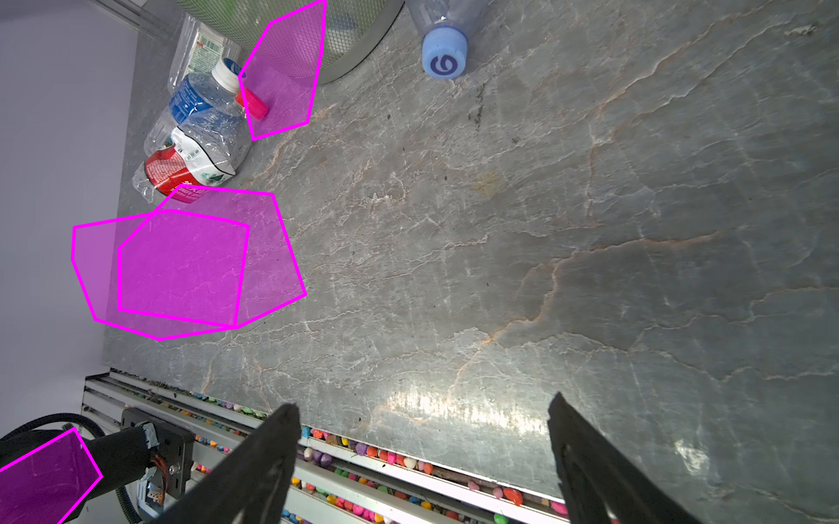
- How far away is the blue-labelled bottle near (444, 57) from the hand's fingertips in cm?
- 20.9cm.
